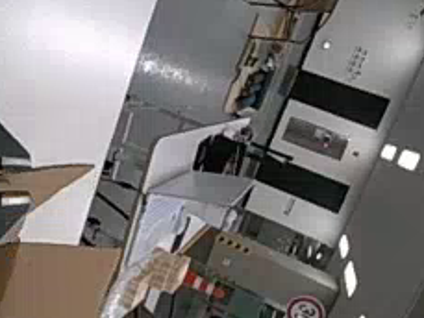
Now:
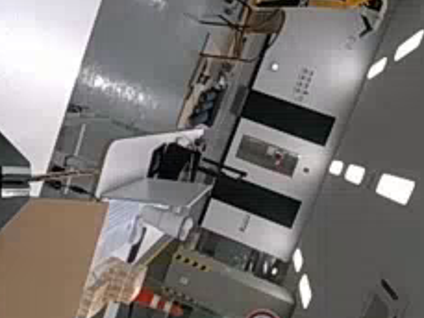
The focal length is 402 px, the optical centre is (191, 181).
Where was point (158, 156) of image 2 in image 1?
[204, 148]
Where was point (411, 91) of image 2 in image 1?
out of view
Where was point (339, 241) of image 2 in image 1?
[389, 229]
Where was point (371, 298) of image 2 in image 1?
[421, 290]
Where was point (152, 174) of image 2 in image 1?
[198, 166]
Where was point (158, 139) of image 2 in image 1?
[204, 132]
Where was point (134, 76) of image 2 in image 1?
[183, 61]
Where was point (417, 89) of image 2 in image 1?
out of view
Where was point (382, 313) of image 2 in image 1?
out of view
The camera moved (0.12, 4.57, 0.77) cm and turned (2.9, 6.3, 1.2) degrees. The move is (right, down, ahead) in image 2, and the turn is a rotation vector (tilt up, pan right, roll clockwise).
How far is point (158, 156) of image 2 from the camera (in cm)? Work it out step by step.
In image 1: (204, 148)
Lens distortion: small
Without the rotation = (204, 148) rotated by (-2.9, -6.3, -1.2) degrees = (159, 169)
Parallax in y = 169 - 156 = 13 px
Pixels from centre = 169 - 181 = -12 px
Depth = (focal length · move down - pixels from centre · move ahead) / parallax = (402 · 4.57 - (-12) · 0.77) / 13 = (1837.14 - (-9.24)) / 13 = 1846.38 / 13 = 142.0 cm
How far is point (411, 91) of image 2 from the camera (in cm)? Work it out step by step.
In image 1: out of view, so can't triangulate
Depth by eye ≈ 603.0 cm
